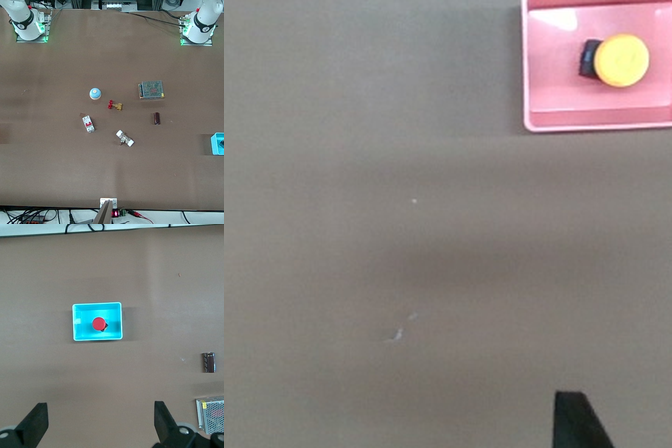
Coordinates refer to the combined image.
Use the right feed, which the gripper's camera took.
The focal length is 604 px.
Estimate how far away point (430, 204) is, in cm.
56.4
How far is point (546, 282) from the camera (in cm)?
57.0
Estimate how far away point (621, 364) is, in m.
0.580
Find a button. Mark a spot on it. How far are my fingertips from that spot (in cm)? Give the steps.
Where the fingertips would meet: at (382, 406), depth: about 16.4 cm
Button: at (622, 61), depth: about 44.7 cm
Ahead = object depth - fingertip depth = 44.7 - 16.4 = 28.3 cm
Right of the fingertips: about 16.0 cm
Down from the fingertips: about -15.4 cm
Distance = sqrt(ahead^2 + right^2 + down^2) = sqrt(28.3^2 + 16.0^2 + (-15.4)^2) = 36.0 cm
